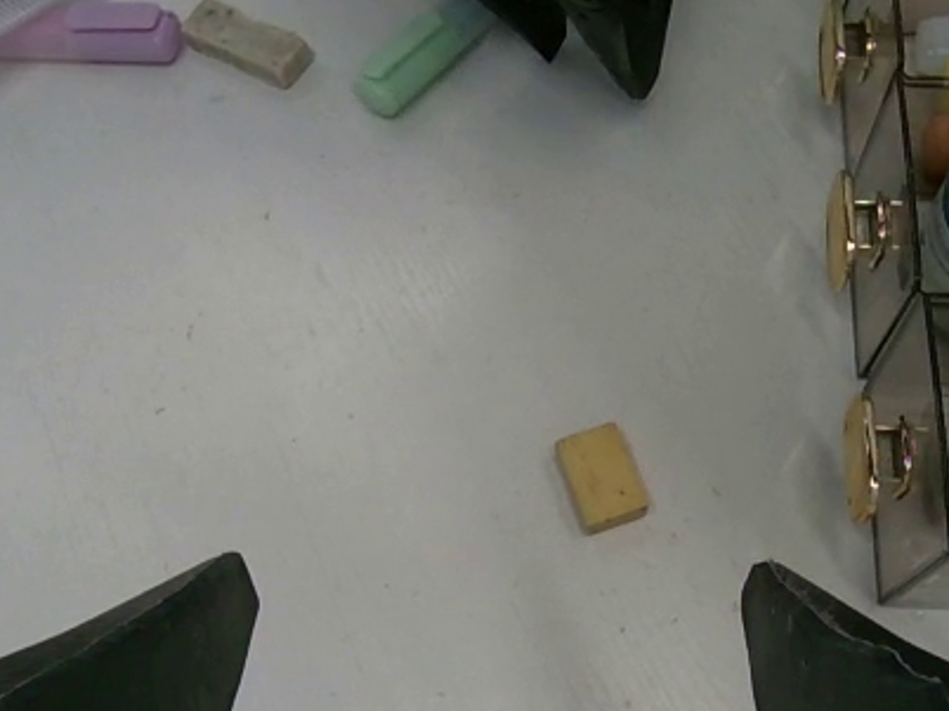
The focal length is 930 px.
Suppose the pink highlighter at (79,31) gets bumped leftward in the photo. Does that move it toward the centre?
no
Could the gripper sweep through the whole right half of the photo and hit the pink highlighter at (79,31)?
no
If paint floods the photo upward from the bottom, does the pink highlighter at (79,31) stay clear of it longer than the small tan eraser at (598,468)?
yes
